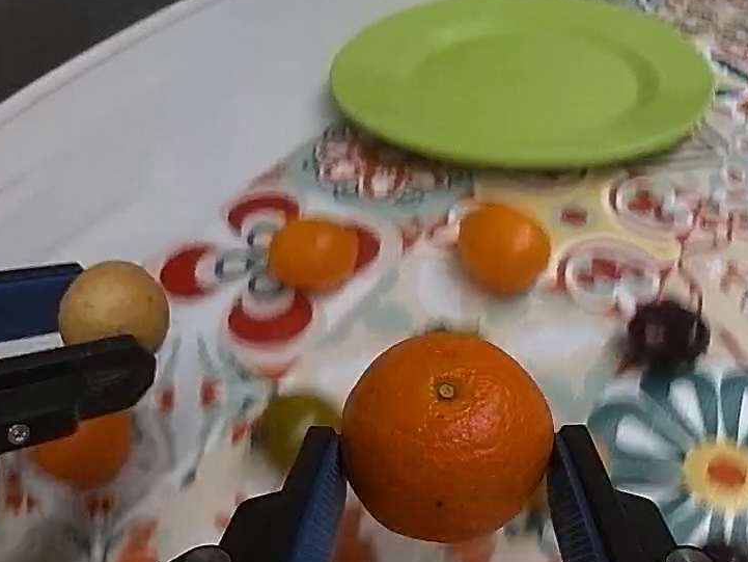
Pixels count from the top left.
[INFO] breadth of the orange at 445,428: 1.5 inches.
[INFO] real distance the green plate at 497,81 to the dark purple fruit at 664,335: 8.3 inches.
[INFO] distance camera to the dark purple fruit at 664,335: 8.0 inches.
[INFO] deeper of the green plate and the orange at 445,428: The green plate.
